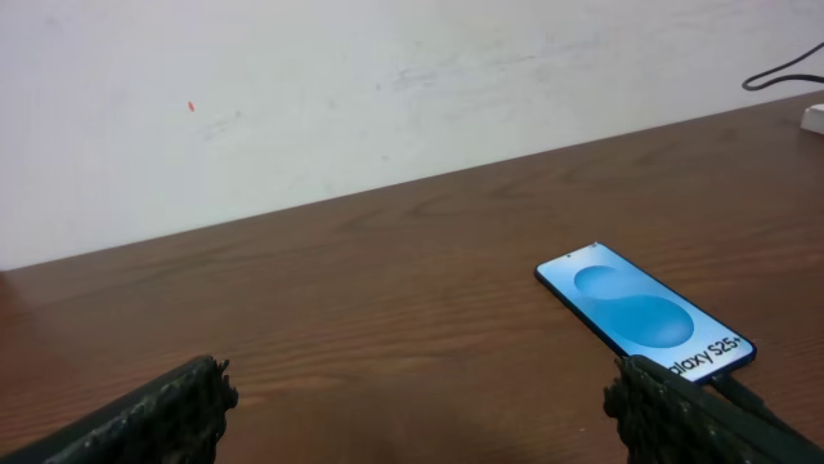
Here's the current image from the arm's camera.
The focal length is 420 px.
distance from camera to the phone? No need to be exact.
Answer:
about 12 inches
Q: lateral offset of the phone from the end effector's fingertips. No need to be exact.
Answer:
7 inches to the right
